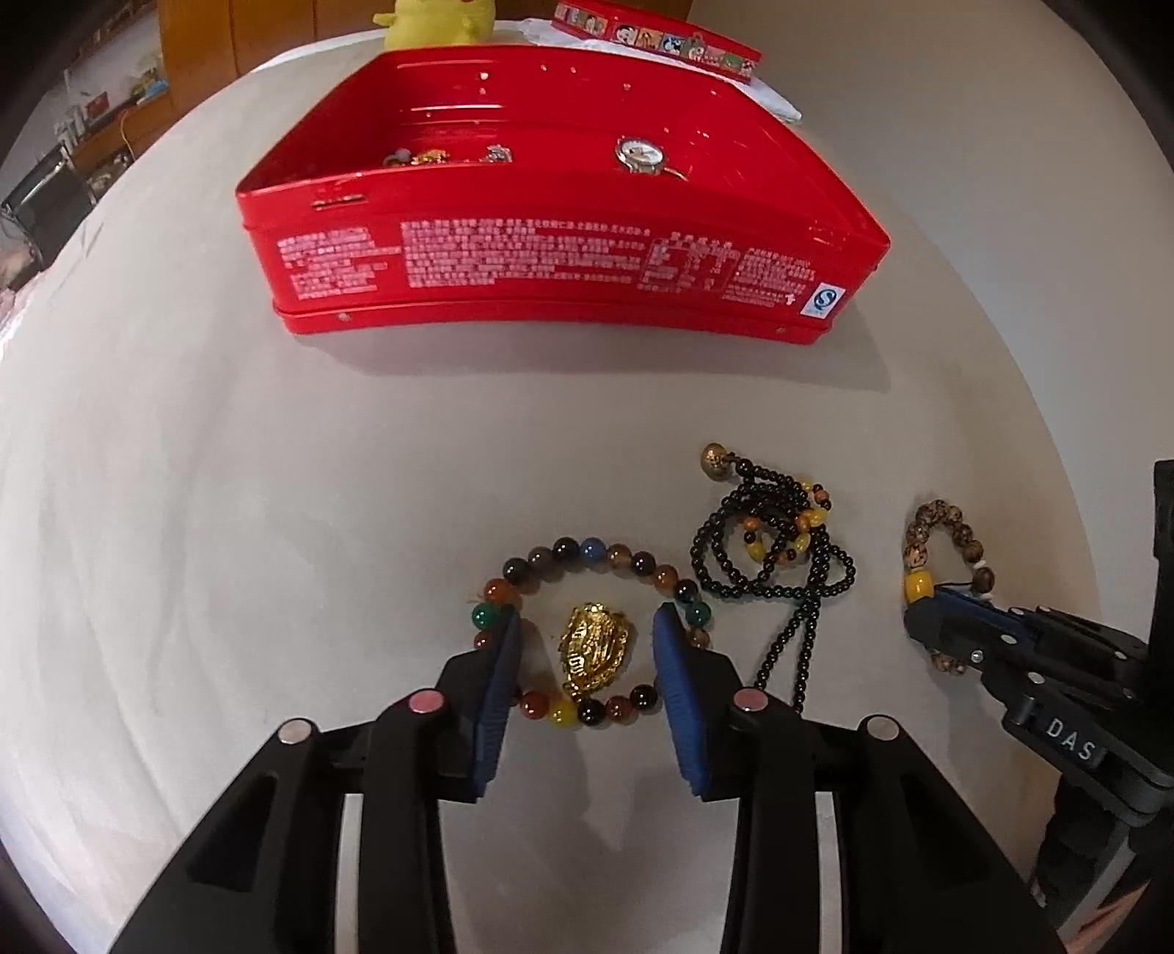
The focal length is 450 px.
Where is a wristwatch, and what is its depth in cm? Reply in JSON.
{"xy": [642, 155], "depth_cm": 20.0}
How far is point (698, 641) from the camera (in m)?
0.130
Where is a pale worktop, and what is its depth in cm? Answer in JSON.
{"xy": [257, 514], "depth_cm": 11.8}
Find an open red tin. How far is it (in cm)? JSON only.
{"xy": [573, 257], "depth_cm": 13.6}
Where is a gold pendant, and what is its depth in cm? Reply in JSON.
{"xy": [594, 657], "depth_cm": 12.0}
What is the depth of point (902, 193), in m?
0.533
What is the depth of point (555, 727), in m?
0.114
